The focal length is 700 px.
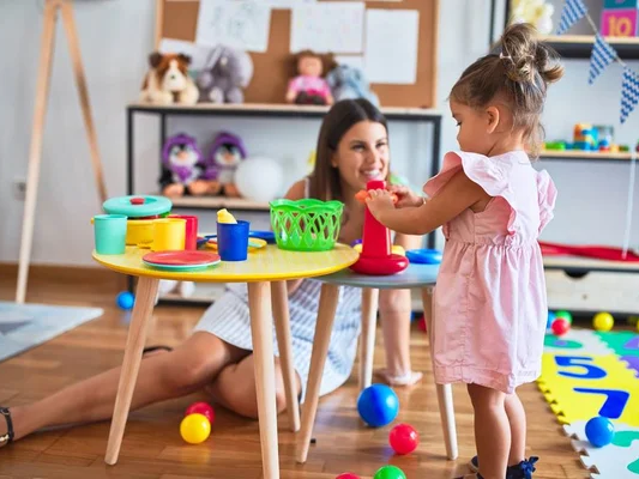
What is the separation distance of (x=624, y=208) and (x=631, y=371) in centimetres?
105

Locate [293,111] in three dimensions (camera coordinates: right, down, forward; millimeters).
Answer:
(-97, -471, 2599)

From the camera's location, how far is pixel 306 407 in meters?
1.40

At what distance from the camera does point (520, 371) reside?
1184 millimetres

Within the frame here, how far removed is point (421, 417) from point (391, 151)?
145cm

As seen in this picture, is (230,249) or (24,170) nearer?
(230,249)

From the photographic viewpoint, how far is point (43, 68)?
9.00 ft

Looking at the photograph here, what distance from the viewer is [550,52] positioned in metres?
1.24

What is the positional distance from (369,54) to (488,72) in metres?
1.77

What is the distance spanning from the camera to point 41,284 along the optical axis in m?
3.05

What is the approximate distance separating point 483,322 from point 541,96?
396 millimetres

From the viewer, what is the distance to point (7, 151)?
314 cm

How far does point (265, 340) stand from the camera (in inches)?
46.6

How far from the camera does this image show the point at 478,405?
1213 mm

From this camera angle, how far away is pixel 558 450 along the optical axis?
4.93 feet

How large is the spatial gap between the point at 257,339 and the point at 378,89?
1887 millimetres

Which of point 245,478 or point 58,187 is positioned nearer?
point 245,478

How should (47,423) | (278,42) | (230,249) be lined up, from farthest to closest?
(278,42) → (47,423) → (230,249)

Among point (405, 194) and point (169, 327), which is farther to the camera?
point (169, 327)

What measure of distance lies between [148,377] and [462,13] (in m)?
2.00

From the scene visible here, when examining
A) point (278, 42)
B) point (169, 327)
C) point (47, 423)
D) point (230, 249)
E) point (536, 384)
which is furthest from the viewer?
point (278, 42)

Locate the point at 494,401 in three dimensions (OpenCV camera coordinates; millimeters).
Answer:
(301, 280, 1204)

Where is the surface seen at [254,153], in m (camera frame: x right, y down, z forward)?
(-0.27, -0.36, 2.98)
